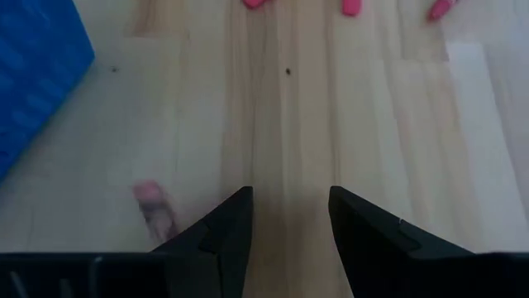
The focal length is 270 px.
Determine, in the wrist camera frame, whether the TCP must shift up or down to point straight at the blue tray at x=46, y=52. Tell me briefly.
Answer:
I'd say up.
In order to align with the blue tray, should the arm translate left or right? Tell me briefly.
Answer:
The blue tray? left.
